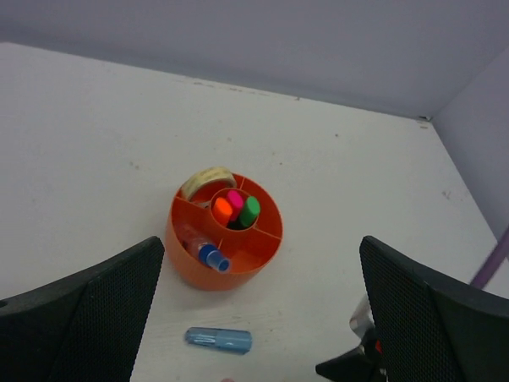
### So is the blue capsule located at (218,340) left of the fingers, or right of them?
left

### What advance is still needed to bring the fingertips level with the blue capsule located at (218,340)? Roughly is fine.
approximately 0.07 m

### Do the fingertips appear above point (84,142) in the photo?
no

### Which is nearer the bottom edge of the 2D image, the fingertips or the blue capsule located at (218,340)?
the blue capsule located at (218,340)

